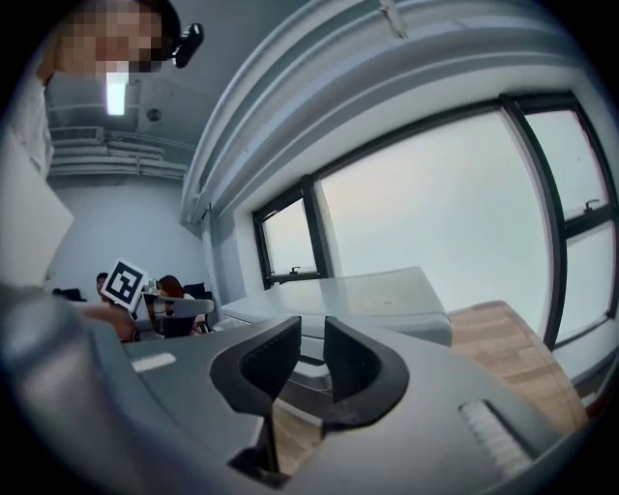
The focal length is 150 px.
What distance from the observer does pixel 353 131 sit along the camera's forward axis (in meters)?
0.748

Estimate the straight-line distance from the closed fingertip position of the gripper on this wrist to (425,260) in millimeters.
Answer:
957

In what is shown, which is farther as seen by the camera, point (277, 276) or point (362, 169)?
point (277, 276)

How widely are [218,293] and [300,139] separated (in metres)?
2.073

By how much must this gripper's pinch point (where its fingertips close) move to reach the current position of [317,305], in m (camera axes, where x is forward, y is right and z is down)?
(0.116, 0.016, 0.044)

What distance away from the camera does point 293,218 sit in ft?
4.658

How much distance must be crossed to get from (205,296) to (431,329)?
221.9 centimetres

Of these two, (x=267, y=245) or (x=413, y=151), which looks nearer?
(x=413, y=151)

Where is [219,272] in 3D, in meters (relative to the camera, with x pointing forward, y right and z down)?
(1.879, -1.344, 0.405)

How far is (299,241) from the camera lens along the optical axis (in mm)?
1410

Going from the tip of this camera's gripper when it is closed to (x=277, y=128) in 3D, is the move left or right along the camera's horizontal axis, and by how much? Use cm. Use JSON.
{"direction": "left", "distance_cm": 24.7}

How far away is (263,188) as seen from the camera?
4.135ft

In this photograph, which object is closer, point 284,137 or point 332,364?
point 332,364

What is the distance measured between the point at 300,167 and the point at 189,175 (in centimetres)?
104.8

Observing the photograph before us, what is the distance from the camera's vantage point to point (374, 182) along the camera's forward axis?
922 mm

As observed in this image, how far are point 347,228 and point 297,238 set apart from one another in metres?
0.537

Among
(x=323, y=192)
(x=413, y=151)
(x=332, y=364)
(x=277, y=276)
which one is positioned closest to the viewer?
(x=332, y=364)

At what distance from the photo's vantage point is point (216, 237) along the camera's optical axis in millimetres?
1958

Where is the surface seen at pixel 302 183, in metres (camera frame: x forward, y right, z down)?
(1.218, -0.086, -0.535)

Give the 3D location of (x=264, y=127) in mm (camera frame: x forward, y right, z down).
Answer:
(799, -319, -788)

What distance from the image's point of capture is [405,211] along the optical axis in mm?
816

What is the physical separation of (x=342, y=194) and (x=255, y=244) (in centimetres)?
119.3

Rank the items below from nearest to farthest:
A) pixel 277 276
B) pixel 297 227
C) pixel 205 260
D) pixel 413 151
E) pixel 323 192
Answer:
pixel 413 151, pixel 323 192, pixel 297 227, pixel 277 276, pixel 205 260

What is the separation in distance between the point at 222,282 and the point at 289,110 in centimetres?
215.7

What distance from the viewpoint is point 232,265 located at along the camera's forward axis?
1.679 metres

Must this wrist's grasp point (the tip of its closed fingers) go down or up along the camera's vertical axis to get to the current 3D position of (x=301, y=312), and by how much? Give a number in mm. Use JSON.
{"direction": "down", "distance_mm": 44}

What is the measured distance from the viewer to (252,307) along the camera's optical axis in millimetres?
263
